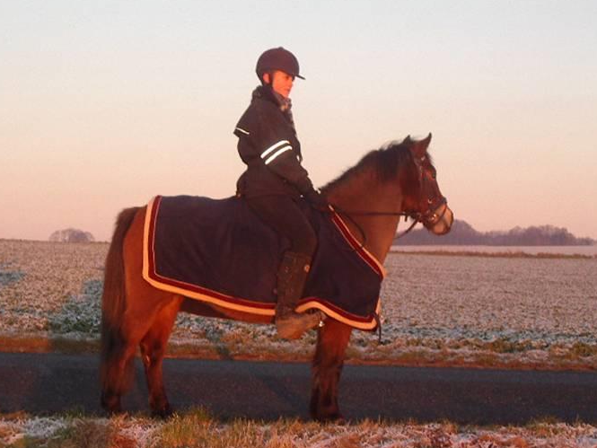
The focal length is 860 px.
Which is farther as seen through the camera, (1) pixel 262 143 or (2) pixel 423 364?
(2) pixel 423 364

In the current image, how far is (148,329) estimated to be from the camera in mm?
7944

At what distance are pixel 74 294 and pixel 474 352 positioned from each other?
1430 centimetres

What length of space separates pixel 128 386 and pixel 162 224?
4.97 feet

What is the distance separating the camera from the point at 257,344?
15.7 meters

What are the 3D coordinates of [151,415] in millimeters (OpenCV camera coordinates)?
(-1368, 1776, 8007)

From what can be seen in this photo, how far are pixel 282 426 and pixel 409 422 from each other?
1223mm

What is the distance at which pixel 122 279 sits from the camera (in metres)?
7.91

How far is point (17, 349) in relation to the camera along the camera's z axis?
14070mm

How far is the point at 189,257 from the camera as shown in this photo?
25.9 feet

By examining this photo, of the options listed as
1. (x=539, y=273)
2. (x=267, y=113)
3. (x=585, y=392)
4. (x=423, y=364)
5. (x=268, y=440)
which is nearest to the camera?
(x=268, y=440)

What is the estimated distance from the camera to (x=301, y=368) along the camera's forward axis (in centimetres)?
1231

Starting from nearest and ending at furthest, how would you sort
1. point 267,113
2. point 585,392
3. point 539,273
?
point 267,113 < point 585,392 < point 539,273

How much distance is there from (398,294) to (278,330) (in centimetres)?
2479

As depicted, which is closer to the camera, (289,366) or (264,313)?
(264,313)

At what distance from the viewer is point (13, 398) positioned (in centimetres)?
889

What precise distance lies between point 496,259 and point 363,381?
196 ft

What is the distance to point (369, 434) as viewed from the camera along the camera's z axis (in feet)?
23.2

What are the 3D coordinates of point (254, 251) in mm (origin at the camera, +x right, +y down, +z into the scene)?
(-398, 252, 7808)

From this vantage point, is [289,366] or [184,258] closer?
[184,258]

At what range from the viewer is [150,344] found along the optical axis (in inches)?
320

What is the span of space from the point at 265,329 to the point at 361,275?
10791 millimetres

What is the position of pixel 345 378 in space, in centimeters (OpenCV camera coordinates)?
(60, 197, 1103)
